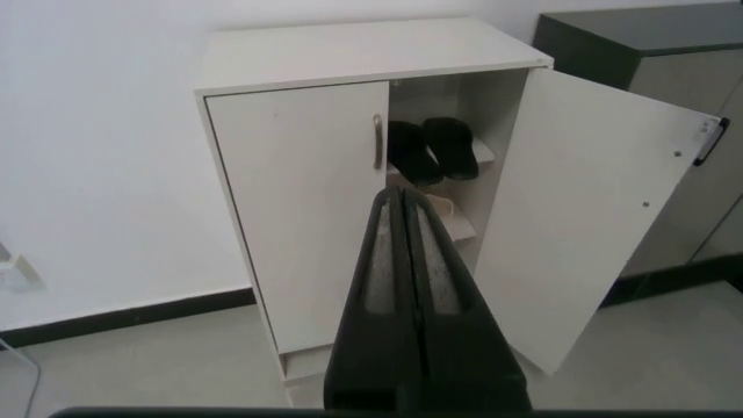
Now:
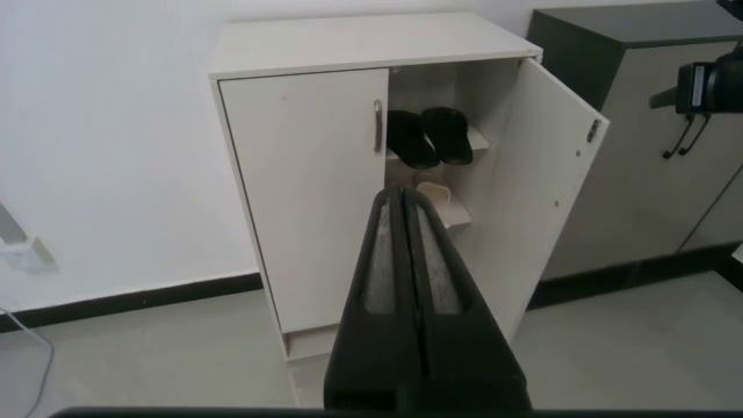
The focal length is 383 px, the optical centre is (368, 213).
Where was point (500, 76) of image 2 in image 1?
[507, 85]
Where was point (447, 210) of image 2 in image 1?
[450, 223]
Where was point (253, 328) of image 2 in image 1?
[249, 345]
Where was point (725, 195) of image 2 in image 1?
[739, 205]
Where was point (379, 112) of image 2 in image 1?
[378, 126]
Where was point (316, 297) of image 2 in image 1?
[314, 317]
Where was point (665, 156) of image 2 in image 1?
hidden
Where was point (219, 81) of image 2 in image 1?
[206, 98]
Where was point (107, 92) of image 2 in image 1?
[91, 104]
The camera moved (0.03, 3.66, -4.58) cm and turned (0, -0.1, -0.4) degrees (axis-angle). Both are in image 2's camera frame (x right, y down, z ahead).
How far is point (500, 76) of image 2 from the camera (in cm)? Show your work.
Same point in image 1: (507, 85)
Lens distortion: small
Corrected for the turn = (507, 85) rotated by (0, 0.1, 0.4) degrees = (509, 86)
Parallax in y = 86 - 76 = 10 px
Pixels from centre = 86 - 213 = -127 px
Depth = (focal length · move down - pixels from centre · move ahead) / parallax = (383 · 3.66 - (-127) · (-4.58)) / 10 = (1401.78 - 581.66) / 10 = 820.12 / 10 = 82.0 cm
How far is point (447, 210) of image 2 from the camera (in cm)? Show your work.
Same point in image 1: (450, 223)
Lens distortion: small
Corrected for the turn = (450, 223) rotated by (0, 0.1, 0.4) degrees = (451, 224)
Parallax in y = 224 - 210 = 14 px
Pixels from centre = 224 - 213 = 11 px
Depth = (focal length · move down - pixels from centre · move ahead) / parallax = (383 · 3.66 - 11 · (-4.58)) / 14 = (1401.78 - (-50.38)) / 14 = 1452.16 / 14 = 103.7 cm
